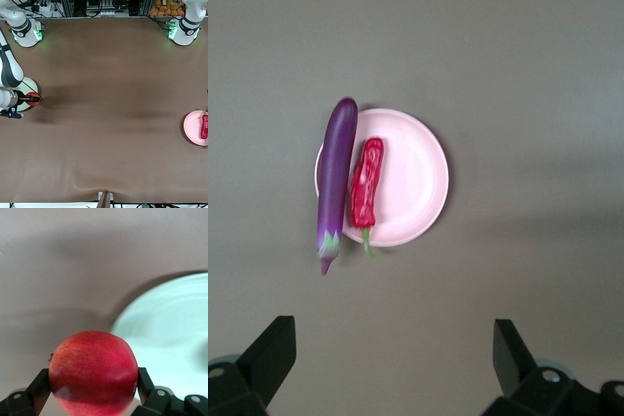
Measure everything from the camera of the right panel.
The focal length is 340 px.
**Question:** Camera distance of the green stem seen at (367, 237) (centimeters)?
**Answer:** 50 cm

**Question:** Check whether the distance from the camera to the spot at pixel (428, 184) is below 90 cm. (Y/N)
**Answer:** Y

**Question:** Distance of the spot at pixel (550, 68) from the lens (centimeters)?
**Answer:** 47 cm

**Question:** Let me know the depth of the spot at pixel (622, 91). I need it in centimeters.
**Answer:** 46 cm

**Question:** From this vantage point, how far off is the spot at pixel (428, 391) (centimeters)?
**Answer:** 57 cm

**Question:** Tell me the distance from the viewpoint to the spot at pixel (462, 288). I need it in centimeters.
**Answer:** 53 cm

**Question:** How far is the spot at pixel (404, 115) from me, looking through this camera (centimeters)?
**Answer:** 47 cm

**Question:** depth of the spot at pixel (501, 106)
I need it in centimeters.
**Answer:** 48 cm

